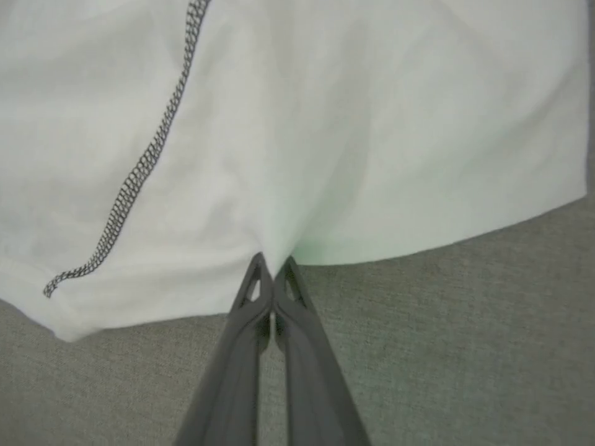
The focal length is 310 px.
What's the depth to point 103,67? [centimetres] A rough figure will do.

14

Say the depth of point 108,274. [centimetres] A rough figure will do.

14

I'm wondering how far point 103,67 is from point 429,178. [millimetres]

158

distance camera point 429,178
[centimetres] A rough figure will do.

13

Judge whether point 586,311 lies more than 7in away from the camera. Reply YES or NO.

NO.

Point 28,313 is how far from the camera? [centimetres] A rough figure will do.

15

